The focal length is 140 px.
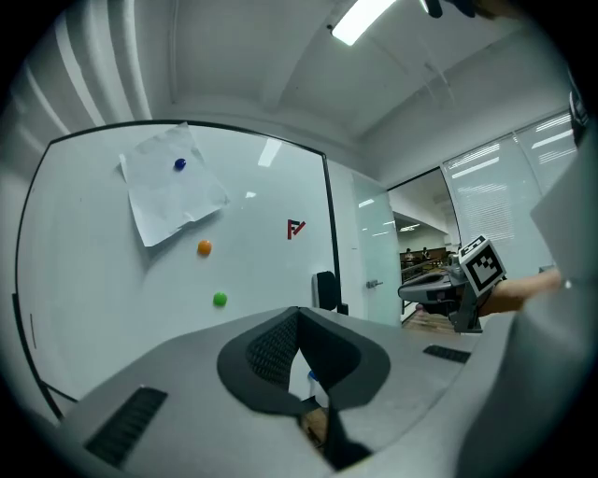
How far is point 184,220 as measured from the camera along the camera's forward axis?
25.4 cm

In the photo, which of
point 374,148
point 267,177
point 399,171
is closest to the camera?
point 267,177

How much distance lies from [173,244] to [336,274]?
1.491 ft

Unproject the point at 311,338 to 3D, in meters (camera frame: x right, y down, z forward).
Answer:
(0.009, 0.068, 0.084)

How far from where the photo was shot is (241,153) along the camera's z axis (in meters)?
0.360

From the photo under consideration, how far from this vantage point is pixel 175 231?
0.239 metres

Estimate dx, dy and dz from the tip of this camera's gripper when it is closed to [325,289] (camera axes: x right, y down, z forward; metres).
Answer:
(0.067, 0.090, 0.269)

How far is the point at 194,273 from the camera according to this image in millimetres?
264

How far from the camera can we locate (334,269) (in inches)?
17.32

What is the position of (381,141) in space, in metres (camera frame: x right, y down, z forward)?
(1.483, -1.753, 2.026)

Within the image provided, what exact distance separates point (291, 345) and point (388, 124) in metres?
3.160

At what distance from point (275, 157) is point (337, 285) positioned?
459 mm

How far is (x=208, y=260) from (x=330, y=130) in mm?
2707

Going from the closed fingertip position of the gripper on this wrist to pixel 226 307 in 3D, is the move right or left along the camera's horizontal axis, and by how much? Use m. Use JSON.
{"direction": "left", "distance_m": 0.172}

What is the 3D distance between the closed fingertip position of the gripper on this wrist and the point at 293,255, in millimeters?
274

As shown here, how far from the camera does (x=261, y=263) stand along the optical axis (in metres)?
0.338

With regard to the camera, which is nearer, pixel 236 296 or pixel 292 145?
pixel 236 296

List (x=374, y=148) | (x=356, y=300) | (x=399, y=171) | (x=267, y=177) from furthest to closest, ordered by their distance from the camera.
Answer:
(x=374, y=148), (x=399, y=171), (x=356, y=300), (x=267, y=177)

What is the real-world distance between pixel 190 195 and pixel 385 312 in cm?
217.2

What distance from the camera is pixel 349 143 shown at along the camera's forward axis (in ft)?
7.305

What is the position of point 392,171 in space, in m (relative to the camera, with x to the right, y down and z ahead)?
(1.558, -1.124, 1.963)

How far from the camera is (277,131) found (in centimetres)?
156.5

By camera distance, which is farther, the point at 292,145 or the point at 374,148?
the point at 374,148

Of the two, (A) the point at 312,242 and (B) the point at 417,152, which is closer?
(A) the point at 312,242

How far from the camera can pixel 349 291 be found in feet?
4.459

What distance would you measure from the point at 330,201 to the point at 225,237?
35.7cm

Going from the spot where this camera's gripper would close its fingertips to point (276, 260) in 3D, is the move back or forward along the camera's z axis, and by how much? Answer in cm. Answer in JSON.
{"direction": "forward", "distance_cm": 24.7}
